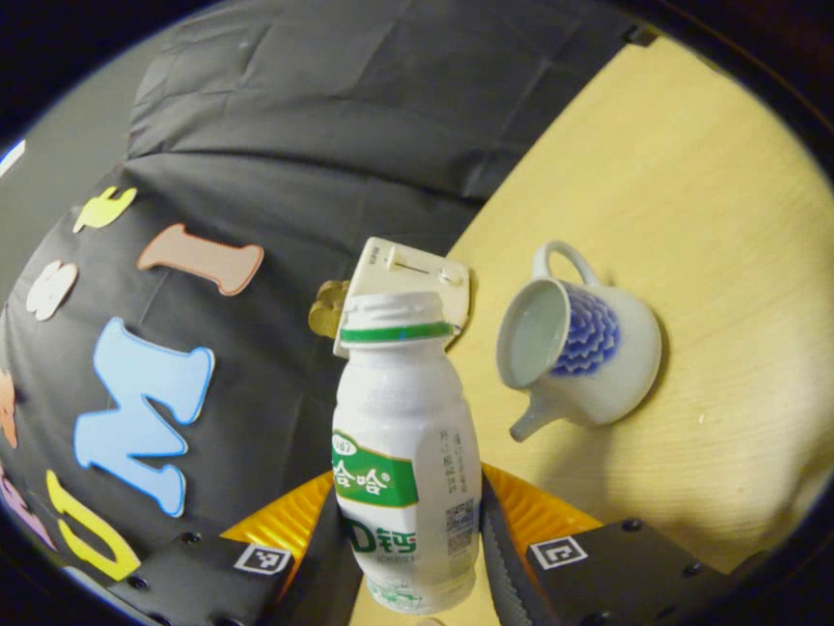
The distance separating the bottle near (404, 459) and the lid near (383, 316) is roughly 48 millimetres.
The span of the lid along its longest direction is 30 millimetres.
